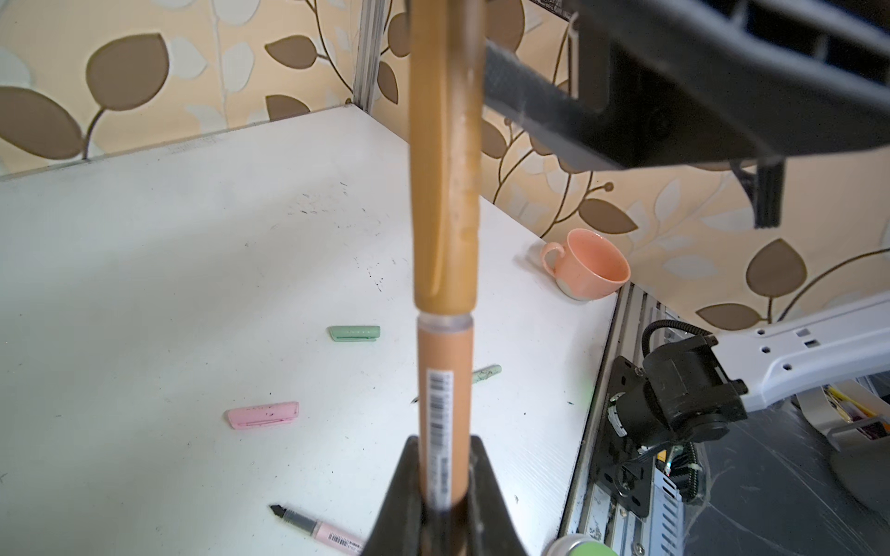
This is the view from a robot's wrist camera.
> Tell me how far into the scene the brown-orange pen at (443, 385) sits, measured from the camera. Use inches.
Approx. 2.4 in.
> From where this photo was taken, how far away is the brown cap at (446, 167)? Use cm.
Approx. 5.2 cm.
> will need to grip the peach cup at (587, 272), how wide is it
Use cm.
Approx. 12.4 cm.
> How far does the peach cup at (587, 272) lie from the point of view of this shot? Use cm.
Approx. 48.7 cm.
